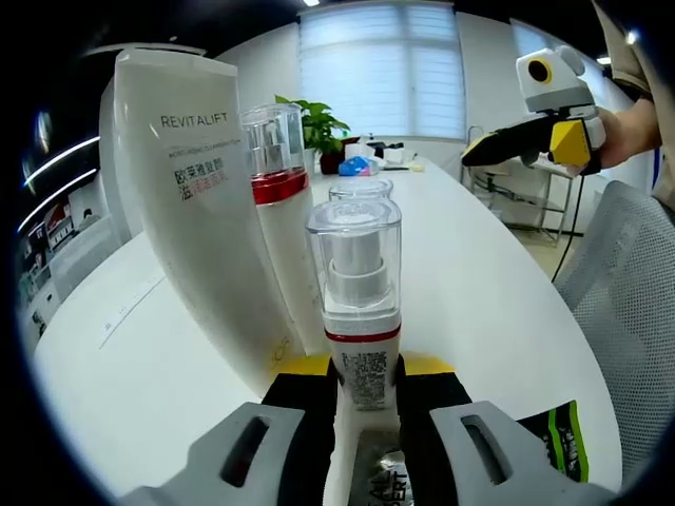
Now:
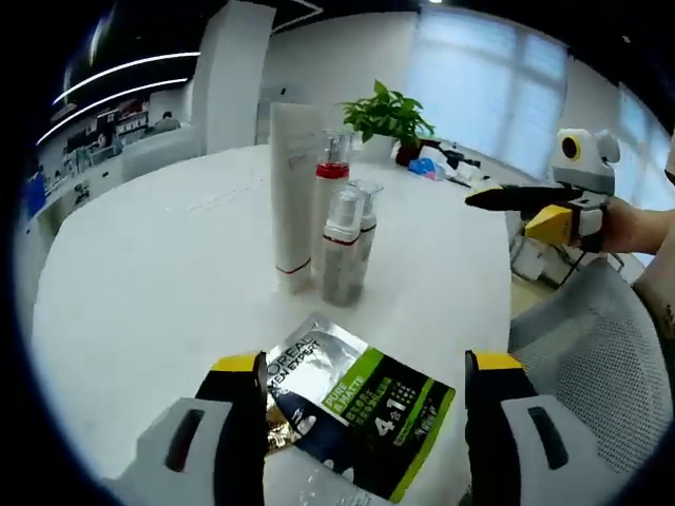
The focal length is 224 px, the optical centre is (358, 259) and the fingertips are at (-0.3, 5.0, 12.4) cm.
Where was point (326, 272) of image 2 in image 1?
[356, 383]
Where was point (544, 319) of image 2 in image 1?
[587, 269]
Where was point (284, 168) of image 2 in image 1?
[170, 194]
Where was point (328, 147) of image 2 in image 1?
[258, 143]
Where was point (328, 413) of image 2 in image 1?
out of view
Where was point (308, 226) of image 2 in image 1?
[268, 295]
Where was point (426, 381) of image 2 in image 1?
[548, 416]
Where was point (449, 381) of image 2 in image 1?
[563, 395]
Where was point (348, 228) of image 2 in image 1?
[379, 303]
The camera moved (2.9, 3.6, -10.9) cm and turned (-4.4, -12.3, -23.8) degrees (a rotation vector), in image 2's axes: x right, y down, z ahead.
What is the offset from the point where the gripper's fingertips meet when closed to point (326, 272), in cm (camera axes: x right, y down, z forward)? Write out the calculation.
In image 1: (356, 383)
Lens distortion: large, but it mostly cancels out here
With the camera's turn undone = (356, 383) rotated by (4.4, 12.3, 23.8) degrees = (357, 360)
Disparity in y = 360 - 272 = 88 px
Pixels from centre = 360 - 259 = 101 px
Depth = (focal length · move down - pixels from centre · move ahead) / disparity = (224 · 3.6 - 101 · (-10.9)) / 88 = (806.4 - (-1100.9)) / 88 = 1907.3 / 88 = 21.7 cm
Right of the camera = (x - centre x) · depth / focal length = (326 - 358) · 21.7 / 224 = -3.1 cm
Down from the camera = (y - centre y) · depth / focal length = (272 - 259) · 21.7 / 224 = 1.3 cm
Offset = (right, down, depth) - fingertips = (-3.1, 1.3, 21.7) - (-0.3, 5.0, 12.4) = (-2.8, -3.7, 9.3) cm
Between the fingers? no
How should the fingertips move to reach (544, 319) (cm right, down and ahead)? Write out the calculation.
In image 1: (587, 269)
Lens distortion: too large to triangulate
Depth by eye ≈ 20.7 cm
Right of the camera ≈ 24.3 cm
Down from the camera ≈ 7.9 cm
Offset = (right, down, depth) - fingertips = (24.3, 7.9, 20.7) - (-0.3, 5.0, 12.4) = (24.6, 2.9, 8.3) cm
Between the fingers? no
